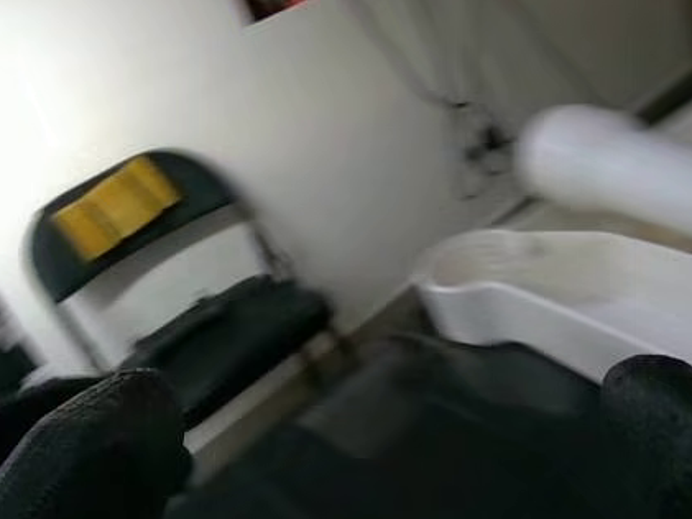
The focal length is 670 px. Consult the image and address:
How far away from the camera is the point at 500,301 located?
345mm

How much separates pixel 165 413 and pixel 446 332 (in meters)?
0.31

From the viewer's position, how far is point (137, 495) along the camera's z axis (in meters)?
0.08

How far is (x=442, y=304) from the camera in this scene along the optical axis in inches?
14.89

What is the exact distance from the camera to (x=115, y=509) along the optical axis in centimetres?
8.0

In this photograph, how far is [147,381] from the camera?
9.4 centimetres

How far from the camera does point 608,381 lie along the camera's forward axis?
3.93 inches

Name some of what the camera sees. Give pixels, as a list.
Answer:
- rounded corner socket (498, 271)

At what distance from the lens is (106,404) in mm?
84

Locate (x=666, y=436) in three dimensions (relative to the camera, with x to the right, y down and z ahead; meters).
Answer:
(0.040, 0.022, 0.085)

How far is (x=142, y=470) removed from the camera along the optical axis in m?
0.09

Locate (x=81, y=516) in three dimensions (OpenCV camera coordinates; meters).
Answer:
(-0.029, 0.028, 0.074)
